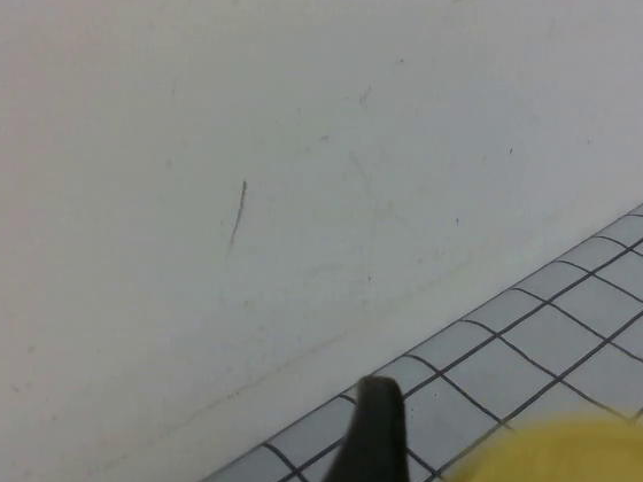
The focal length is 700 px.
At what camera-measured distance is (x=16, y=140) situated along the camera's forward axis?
0.240 meters

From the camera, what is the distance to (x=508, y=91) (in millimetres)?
425

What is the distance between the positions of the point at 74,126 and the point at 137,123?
0.024 meters

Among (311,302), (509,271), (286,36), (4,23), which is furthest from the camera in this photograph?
(509,271)

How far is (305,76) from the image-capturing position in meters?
0.314

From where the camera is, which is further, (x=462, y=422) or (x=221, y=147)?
(x=462, y=422)

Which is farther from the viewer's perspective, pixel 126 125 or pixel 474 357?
pixel 474 357

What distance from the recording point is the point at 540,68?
438 mm

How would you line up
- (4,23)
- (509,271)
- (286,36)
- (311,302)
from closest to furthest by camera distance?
1. (4,23)
2. (286,36)
3. (311,302)
4. (509,271)

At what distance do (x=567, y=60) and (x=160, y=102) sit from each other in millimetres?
295

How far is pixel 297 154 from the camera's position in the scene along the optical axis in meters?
0.333

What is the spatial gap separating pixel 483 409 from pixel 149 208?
24.5 centimetres

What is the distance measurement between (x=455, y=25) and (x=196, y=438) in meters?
0.258

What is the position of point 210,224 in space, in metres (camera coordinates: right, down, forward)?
(-0.050, -0.008, 0.316)

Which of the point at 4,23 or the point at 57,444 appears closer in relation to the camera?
the point at 4,23

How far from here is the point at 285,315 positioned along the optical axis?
1.244ft

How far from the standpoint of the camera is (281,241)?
0.352 meters

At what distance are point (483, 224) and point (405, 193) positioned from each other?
0.096 meters

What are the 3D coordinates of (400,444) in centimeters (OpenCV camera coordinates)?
(1.0, 2.7, 9.3)

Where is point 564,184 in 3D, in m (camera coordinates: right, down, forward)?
(0.181, -0.042, 0.523)

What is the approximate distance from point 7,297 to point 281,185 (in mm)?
130

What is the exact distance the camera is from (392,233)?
41.2 centimetres

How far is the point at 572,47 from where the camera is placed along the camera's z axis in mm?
451
